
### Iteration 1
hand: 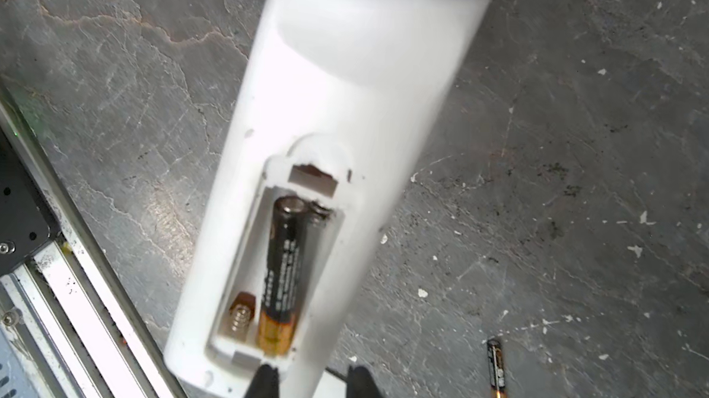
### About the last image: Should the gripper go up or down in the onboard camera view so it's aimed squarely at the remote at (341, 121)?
up


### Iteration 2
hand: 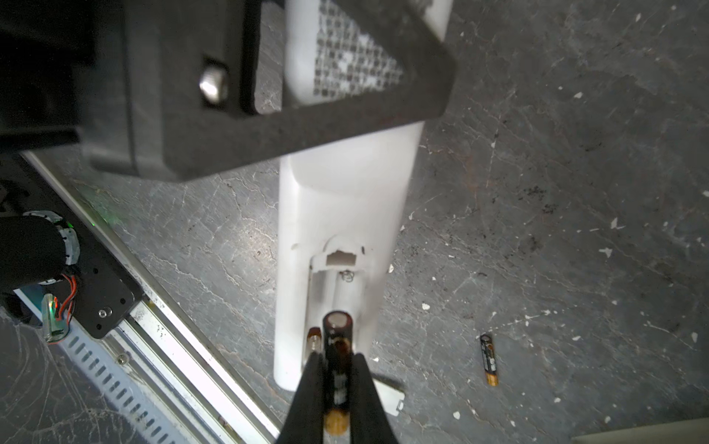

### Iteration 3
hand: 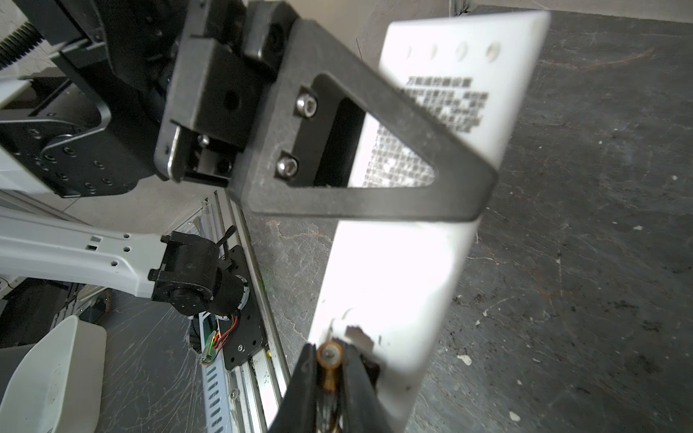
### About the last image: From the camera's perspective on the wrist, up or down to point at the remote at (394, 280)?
up

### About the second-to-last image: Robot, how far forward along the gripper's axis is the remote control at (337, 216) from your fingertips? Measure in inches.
0.7

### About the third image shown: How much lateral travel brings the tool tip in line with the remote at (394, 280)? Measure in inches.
right: 0.9

